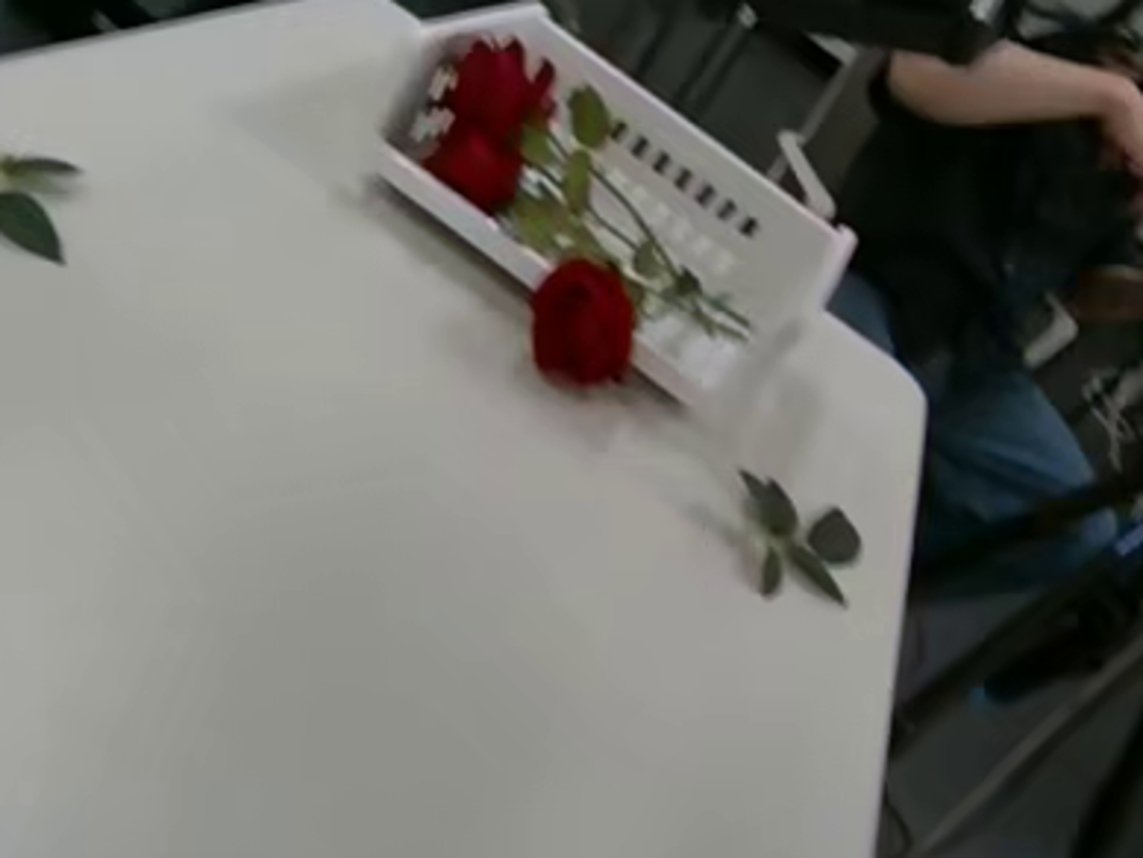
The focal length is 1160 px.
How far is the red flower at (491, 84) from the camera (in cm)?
93.7
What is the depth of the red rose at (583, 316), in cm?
81.4
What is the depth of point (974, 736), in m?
2.235
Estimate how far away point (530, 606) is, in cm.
64.2
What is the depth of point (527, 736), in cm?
57.1
